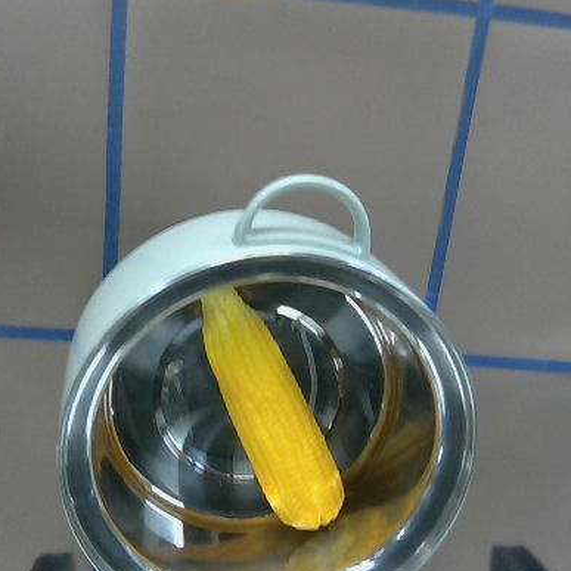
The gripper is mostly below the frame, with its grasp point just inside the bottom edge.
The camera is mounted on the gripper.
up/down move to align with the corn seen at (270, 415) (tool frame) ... Down: 28 millimetres.
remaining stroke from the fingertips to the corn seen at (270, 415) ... 260 millimetres.
